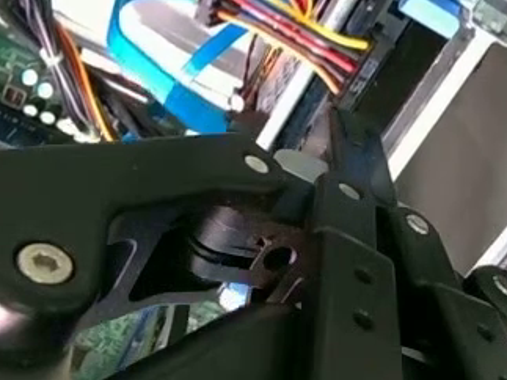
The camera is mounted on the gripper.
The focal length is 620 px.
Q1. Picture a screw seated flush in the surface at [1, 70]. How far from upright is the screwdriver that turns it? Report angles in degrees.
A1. 5 deg

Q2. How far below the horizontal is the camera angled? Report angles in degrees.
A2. 62 deg

